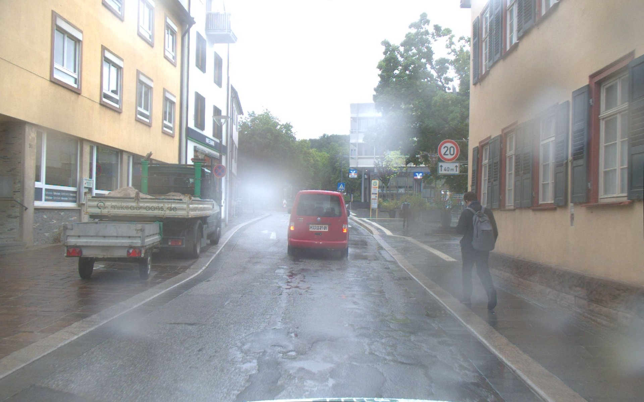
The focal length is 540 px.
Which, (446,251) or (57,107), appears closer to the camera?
(57,107)

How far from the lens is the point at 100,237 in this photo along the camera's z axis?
29.5 feet

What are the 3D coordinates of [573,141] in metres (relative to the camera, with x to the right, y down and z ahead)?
(3.60, -0.78, 7.92)

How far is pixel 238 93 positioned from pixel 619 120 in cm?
3470

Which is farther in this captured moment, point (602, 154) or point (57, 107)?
point (57, 107)

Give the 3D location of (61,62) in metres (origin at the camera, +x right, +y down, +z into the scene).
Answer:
(-7.81, -3.78, 15.92)

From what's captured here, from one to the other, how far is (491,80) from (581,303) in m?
6.39

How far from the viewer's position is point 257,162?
200ft

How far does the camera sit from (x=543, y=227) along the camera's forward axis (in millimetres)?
9074

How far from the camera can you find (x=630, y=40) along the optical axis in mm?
6461

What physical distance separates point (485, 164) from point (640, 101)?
28.6 ft

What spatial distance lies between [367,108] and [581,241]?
70.4 meters

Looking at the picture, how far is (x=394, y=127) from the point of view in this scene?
20909 mm

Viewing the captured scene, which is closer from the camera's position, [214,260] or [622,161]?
[622,161]

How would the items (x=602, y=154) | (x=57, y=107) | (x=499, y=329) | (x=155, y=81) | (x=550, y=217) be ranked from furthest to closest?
(x=155, y=81), (x=57, y=107), (x=550, y=217), (x=499, y=329), (x=602, y=154)

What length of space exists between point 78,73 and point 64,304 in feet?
34.4

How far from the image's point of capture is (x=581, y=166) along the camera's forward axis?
755 cm

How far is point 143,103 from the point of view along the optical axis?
884 inches

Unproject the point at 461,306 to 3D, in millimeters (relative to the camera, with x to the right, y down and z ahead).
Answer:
(2025, 1575, 8206)

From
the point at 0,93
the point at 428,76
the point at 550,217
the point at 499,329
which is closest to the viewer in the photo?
the point at 499,329

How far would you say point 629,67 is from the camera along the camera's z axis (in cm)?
651

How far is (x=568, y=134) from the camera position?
798cm

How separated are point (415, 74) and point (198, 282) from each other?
501 inches
